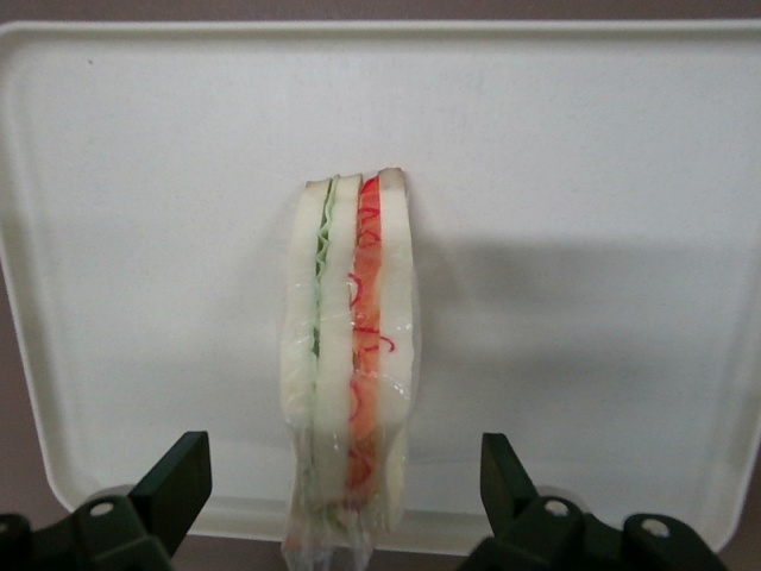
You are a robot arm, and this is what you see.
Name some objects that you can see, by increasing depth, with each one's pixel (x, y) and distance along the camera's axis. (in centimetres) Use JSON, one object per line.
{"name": "wrapped sandwich", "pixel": [348, 358], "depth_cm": 16.1}
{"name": "white tray", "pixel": [586, 198], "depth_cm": 21.2}

